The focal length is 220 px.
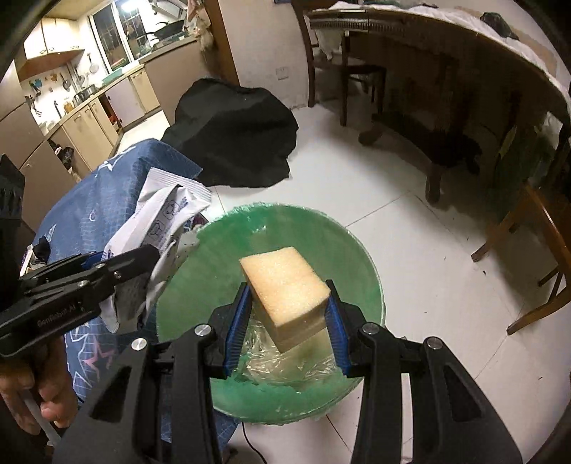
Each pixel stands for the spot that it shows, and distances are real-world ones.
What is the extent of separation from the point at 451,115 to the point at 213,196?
118.0 cm

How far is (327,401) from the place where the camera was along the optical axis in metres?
0.13

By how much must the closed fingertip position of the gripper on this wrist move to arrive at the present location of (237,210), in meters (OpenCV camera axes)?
(-0.063, -0.068, 0.136)

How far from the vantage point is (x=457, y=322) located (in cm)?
53.7

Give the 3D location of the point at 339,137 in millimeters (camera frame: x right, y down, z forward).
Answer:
(307, -581, 1184)

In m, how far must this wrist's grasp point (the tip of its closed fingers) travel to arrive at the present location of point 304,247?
0.16

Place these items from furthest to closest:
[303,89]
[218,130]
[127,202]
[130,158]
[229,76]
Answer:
[303,89] → [229,76] → [218,130] → [130,158] → [127,202]

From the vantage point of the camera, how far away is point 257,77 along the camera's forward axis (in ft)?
3.92

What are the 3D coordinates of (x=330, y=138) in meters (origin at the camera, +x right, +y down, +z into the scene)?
(0.253, -0.576, 1.188)

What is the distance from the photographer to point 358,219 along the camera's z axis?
0.84 metres

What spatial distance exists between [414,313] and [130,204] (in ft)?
2.62

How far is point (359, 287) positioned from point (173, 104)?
1.77 metres

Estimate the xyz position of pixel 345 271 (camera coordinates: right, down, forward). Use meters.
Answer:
(0.066, 0.041, 0.243)

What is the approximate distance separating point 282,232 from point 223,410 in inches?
8.58

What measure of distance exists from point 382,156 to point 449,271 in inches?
27.20

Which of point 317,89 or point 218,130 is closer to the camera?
point 218,130

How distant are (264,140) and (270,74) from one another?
61.6cm

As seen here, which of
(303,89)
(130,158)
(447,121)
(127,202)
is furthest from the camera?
(303,89)

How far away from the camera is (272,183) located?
3.342ft

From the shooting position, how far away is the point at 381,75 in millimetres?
1061

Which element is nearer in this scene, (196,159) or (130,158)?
(130,158)

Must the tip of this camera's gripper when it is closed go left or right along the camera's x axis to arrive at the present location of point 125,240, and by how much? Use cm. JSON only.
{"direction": "left", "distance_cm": 11.4}

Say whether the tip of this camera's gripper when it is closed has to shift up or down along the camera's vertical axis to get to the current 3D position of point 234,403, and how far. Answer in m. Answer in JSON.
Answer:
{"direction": "down", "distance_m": 0.118}

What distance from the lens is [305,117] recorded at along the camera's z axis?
4.551ft

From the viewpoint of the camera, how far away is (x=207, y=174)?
3.379 ft

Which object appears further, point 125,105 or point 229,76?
point 125,105

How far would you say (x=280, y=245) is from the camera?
29.4 cm
